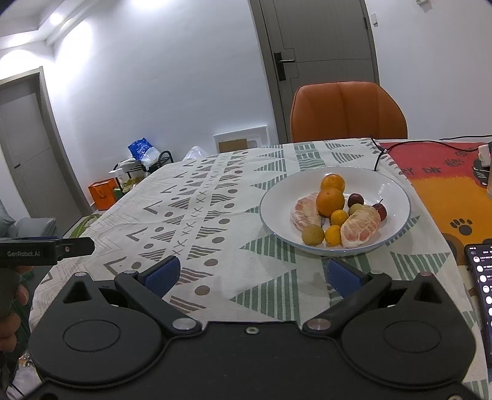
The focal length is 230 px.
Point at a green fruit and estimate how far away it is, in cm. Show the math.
Position in the image: (313, 235)
Opposite edges: (301, 235), (324, 235)
Size in the image = 324 − 301 = 23 px
Real size ≈ 2.7 cm
Distance = focal length × real size ÷ size in the image = 230 × 2.7 ÷ 23 = 27.0 cm
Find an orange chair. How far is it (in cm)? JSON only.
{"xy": [347, 114], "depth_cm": 81.5}
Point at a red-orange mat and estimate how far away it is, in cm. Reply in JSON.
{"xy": [446, 185], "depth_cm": 32.5}
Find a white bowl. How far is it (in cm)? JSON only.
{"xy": [397, 197], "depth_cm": 27.5}
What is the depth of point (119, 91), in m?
1.786
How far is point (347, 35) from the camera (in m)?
1.296
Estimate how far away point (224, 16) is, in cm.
135.9
